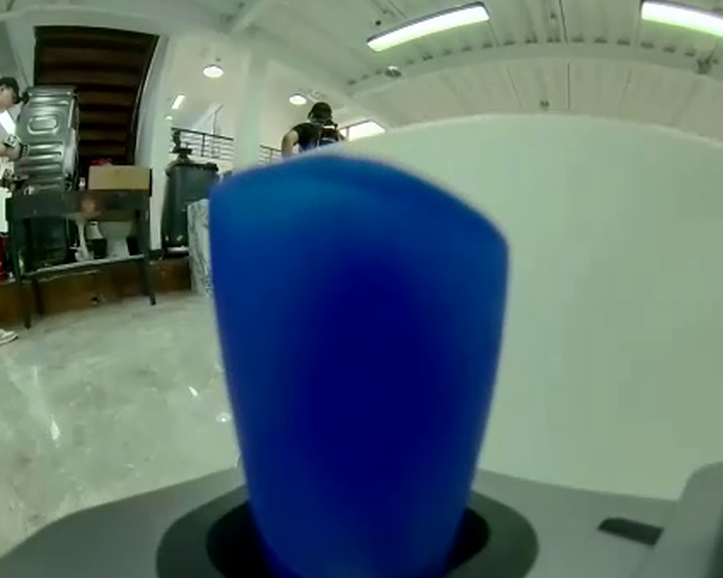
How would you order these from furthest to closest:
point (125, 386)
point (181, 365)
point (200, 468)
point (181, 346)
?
point (181, 346)
point (181, 365)
point (125, 386)
point (200, 468)

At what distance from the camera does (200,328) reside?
1.235 metres

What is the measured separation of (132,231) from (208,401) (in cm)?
234.2

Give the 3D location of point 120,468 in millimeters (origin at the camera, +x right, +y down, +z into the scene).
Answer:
(-519, 368, 333)

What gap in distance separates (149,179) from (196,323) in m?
1.519

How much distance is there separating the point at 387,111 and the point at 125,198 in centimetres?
423.0

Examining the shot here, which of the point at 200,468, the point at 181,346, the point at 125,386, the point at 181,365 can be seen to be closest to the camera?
the point at 200,468

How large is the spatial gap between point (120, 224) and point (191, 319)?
1378 millimetres

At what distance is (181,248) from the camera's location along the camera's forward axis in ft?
7.652

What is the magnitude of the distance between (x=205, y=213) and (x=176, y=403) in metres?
1.697

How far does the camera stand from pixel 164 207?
7.440ft

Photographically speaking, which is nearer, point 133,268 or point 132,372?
point 132,372

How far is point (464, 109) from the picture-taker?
12.544ft

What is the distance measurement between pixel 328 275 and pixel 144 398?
0.886 metres

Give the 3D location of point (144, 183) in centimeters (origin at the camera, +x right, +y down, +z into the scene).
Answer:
(-181.3, -97.3, 173.3)

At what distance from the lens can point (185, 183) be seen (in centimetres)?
227.0

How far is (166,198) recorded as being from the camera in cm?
224.9

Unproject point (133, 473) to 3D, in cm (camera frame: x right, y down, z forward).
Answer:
(-47.9, 37.2, 33.5)

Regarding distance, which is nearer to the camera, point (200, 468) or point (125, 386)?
point (200, 468)

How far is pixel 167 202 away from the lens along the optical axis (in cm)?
224.6

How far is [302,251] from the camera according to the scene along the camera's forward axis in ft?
0.263

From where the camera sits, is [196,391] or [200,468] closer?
[200,468]

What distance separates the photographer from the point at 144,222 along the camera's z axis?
151.8cm
